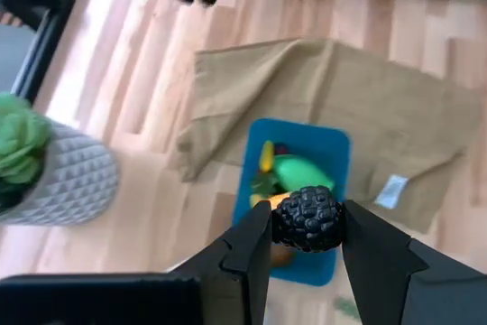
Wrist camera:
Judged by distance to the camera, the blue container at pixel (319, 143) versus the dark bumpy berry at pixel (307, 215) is farther.
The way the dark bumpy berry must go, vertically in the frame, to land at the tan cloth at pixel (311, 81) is up.
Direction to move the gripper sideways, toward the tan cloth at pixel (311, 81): right.
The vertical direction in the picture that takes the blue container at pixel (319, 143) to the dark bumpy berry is down.
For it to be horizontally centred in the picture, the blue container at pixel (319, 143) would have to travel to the left.
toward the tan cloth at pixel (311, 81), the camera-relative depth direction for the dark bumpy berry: farther
